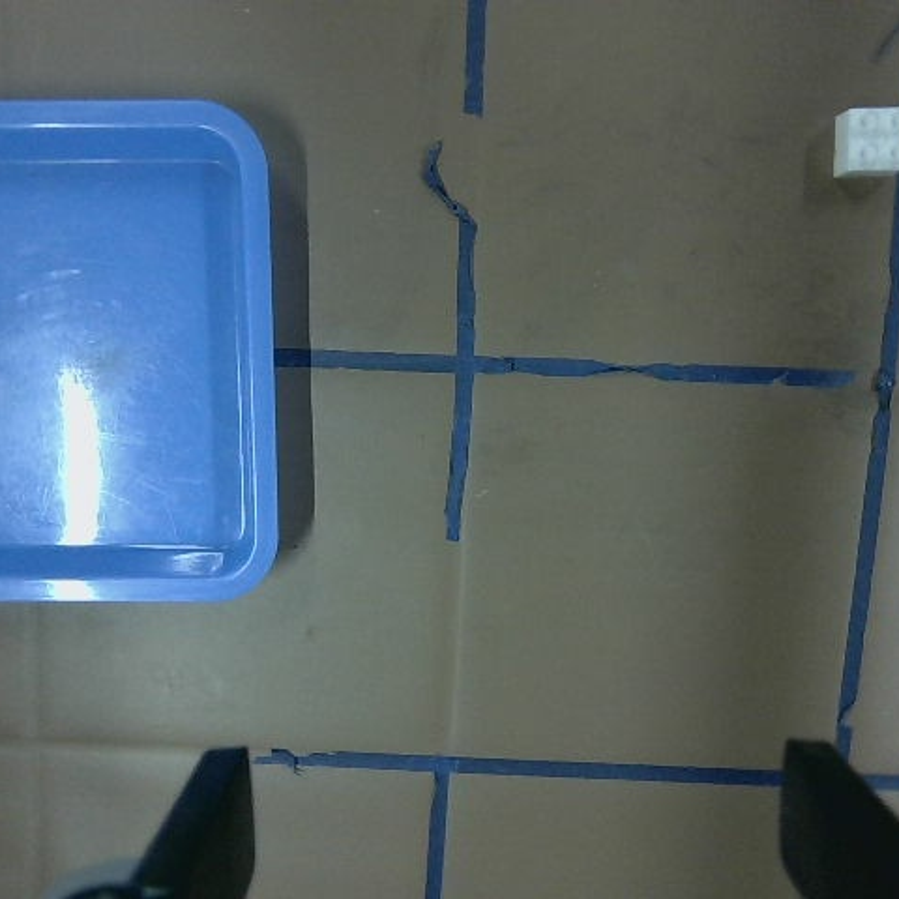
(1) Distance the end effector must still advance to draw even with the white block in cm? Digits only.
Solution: 31.6
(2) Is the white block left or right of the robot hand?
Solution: right
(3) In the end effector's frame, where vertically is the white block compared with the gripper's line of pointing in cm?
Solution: 19.3 up
